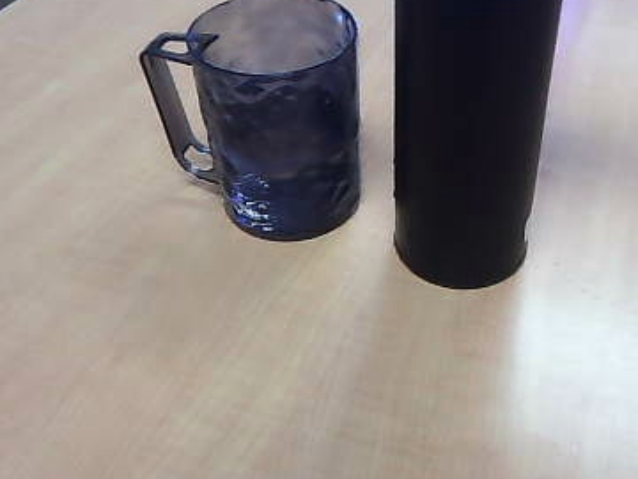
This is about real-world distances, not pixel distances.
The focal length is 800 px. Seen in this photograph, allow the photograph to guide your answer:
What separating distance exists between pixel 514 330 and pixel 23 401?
0.674 ft

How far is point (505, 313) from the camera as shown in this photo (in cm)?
35.5

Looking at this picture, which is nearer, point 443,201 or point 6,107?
point 443,201

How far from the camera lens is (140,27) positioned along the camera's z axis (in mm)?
568

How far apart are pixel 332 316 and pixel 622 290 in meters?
0.13

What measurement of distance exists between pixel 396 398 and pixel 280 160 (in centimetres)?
11.8

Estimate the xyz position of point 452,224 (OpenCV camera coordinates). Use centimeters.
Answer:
(5.8, -0.6, 34.5)

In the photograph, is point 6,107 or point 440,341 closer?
point 440,341

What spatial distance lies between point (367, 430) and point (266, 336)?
65 mm

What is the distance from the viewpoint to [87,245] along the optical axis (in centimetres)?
40.9

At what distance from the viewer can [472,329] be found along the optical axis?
1.151 feet

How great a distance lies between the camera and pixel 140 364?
35.3cm

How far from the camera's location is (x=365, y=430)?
0.32m

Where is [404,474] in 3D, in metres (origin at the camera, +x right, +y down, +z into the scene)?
(0.032, 0.087, 0.303)

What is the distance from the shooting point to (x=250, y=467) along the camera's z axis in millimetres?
312

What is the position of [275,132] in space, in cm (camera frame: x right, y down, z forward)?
(-1.9, -4.7, 35.5)

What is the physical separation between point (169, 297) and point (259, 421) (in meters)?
0.08

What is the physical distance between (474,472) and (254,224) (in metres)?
0.16

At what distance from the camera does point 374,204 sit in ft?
1.36

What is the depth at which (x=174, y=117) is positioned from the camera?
1.361ft

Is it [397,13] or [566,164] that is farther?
[566,164]
